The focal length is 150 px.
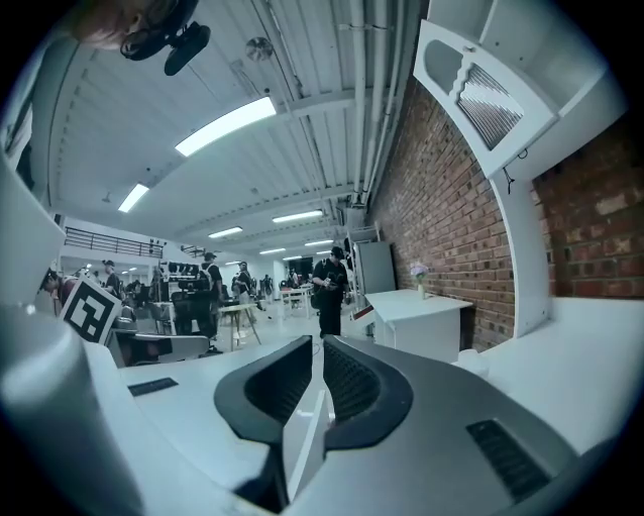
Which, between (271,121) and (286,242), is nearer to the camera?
(271,121)

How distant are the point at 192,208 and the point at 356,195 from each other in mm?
3557

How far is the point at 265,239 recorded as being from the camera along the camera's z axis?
409.1 centimetres

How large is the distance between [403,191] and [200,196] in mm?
3506

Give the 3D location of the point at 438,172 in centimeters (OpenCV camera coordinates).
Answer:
(87.2, -64.5, 89.9)

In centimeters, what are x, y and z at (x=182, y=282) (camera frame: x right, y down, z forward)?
(-169.1, 28.8, 145.5)

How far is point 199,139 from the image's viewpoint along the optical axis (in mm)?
1084

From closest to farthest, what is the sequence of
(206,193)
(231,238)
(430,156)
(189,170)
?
(430,156)
(189,170)
(206,193)
(231,238)

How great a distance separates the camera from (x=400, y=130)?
4.127 ft

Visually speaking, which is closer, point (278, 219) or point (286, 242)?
point (278, 219)

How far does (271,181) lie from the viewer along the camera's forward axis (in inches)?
101.58

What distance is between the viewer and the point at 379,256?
228.6cm

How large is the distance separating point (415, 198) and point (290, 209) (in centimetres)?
294.1

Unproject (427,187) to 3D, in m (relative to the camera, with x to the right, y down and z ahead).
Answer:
(0.906, -0.610, 1.101)

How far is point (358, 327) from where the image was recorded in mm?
1574

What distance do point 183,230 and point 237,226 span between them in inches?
74.30

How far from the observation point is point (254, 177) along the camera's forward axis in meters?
2.375

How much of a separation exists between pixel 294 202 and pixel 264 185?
716mm

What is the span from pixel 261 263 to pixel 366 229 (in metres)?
2.919

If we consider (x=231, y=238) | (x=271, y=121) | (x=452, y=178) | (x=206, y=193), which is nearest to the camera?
(x=452, y=178)

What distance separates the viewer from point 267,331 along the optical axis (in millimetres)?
2847

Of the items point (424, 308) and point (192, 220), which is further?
point (192, 220)

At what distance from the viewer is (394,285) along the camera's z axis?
7.181 feet
